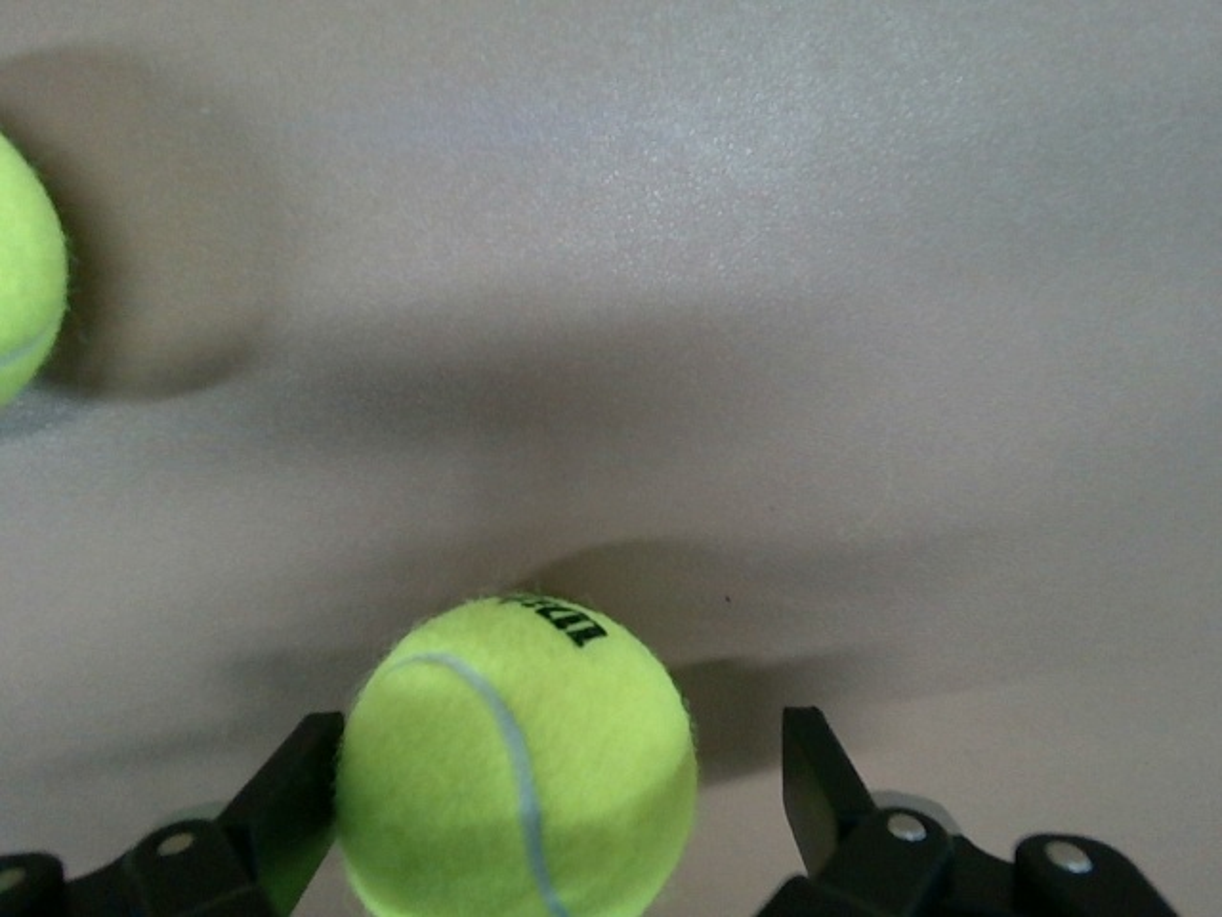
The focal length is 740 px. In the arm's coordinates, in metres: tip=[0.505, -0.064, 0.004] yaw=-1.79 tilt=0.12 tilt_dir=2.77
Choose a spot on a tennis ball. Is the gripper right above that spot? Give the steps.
Tennis ball: at (516, 778)
Spot straight below the gripper: (566, 730)
Offset right in the picture ~ -0.005 m
Offset up in the picture ~ 0.020 m, ignoring height (the point only appears below the landing spot because of the viewpoint)
Picture right, in the arm's axes = (cos(yaw), sin(yaw)) = (cos(-1.79), sin(-1.79)) = (-0.217, -0.976)
Picture up, in the arm's axes = (-sin(yaw), cos(yaw)) = (0.976, -0.217)
Move = offset right * picture right + offset up * picture up = -0.005 * (-0.217, -0.976) + 0.020 * (0.976, -0.217) = (0.021, 0.001) m
New position = tip + move = (0.505, -0.064) + (0.021, 0.001) = (0.526, -0.063) m
Distance to move = sqrt(0.021**2 + 0.001**2) = 0.021 m
Lined up (within 0.02 m)? 0.021 >= 0.02, so no
